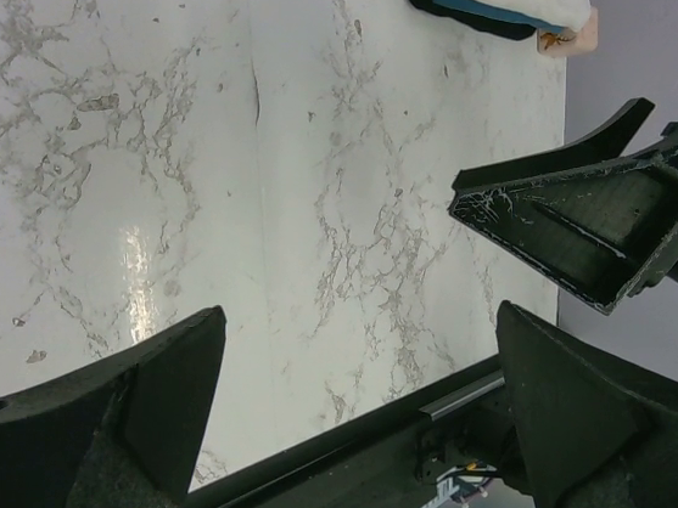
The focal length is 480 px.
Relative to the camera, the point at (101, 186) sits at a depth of 32.4 centimeters.
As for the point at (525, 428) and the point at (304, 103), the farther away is the point at (304, 103).
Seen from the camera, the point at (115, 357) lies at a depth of 10.3 centimeters.
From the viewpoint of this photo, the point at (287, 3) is 39.4 centimeters away.
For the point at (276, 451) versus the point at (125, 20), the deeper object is the point at (276, 451).
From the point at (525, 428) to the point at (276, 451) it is 35.7 centimeters.
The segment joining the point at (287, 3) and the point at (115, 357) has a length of 37.0 centimeters.
